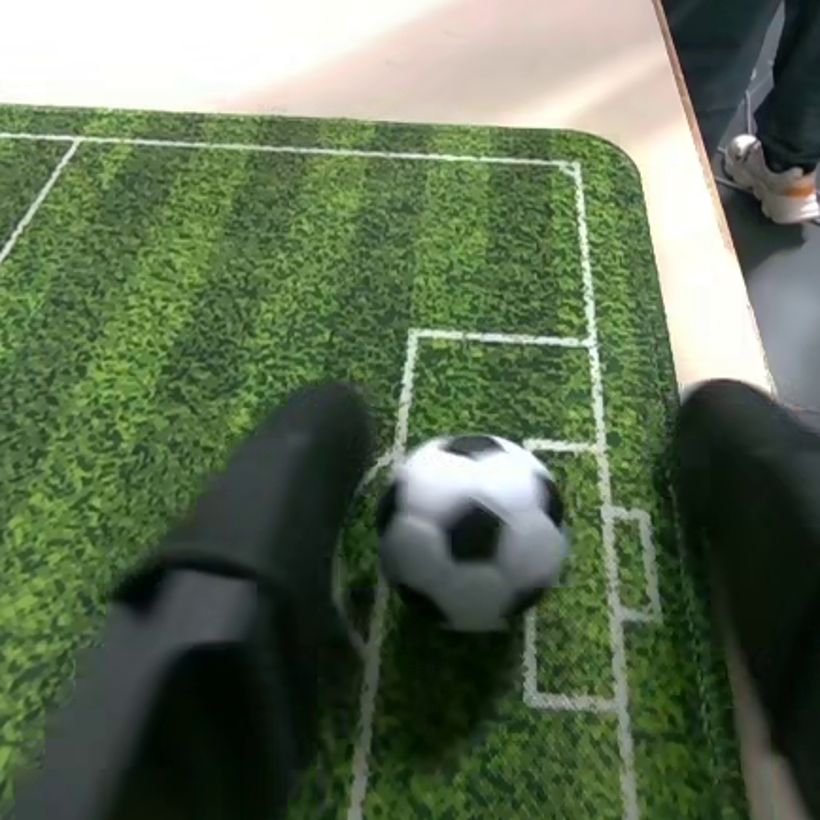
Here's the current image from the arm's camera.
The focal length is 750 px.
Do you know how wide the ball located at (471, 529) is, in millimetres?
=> 24 millimetres
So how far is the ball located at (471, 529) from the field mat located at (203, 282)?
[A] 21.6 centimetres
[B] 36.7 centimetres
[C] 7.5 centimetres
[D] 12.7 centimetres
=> [C]
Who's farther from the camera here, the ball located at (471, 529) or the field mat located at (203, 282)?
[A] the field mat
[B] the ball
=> [A]
